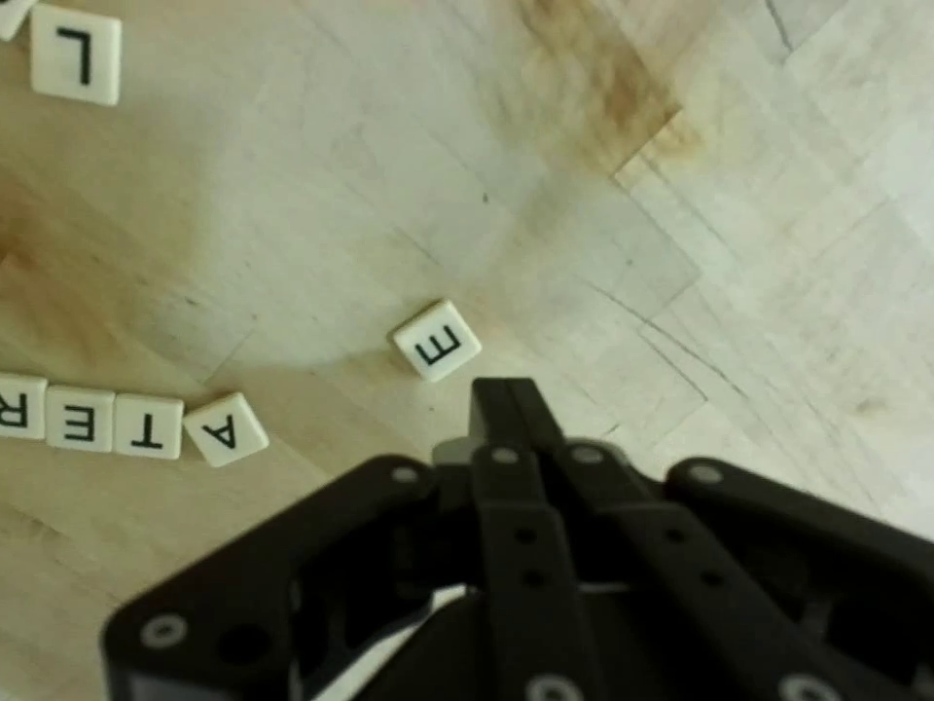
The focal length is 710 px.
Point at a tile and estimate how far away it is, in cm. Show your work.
Position in the image: (78, 37)
Opposite edges: (32, 47), (120, 63)
Span in pixels = √((120 − 32)² + (63 − 47)²) = 89 px
Actual span ≈ 1.9 cm
Distance from the camera = focal length × actual span / span in pixels = 710 × 1.9 / 89 = 15.2 cm
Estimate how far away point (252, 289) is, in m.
0.193
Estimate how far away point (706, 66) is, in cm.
17.4
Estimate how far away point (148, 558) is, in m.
0.230
